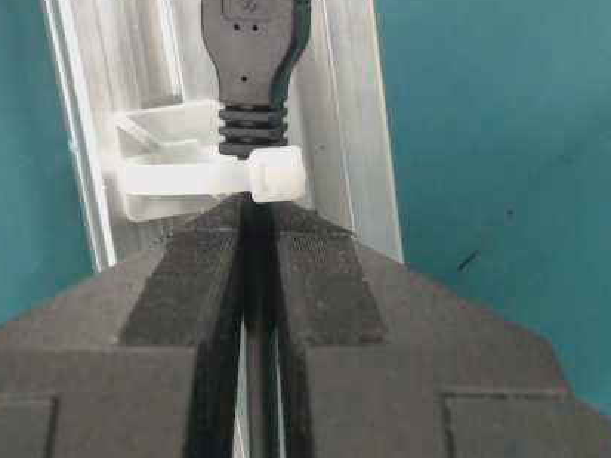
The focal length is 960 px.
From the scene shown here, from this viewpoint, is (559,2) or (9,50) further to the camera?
(559,2)

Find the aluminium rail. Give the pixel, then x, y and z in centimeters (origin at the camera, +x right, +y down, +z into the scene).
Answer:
[113, 15], at (-3.4, -3.8, 17.0)

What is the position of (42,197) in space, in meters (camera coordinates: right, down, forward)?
(-0.054, -0.007, 0.196)

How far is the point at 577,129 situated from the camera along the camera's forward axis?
0.784ft

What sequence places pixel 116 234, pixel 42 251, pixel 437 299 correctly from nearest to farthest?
pixel 437 299
pixel 116 234
pixel 42 251

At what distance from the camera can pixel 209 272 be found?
0.364 feet

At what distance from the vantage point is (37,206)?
19.6 centimetres

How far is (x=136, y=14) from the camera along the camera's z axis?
0.17 metres

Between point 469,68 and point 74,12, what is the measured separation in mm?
99

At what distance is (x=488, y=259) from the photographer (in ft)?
0.78

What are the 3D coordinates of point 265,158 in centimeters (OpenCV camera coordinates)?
(-0.6, -1.1, 14.9)

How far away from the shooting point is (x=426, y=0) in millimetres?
217

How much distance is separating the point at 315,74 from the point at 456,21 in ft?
0.18

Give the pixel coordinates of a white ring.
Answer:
[200,180]

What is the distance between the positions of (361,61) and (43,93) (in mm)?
65

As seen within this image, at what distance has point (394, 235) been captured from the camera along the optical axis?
7.53 inches

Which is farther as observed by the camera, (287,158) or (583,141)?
(583,141)

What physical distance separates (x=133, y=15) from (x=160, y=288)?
83 mm

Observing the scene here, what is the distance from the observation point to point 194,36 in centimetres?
17.8
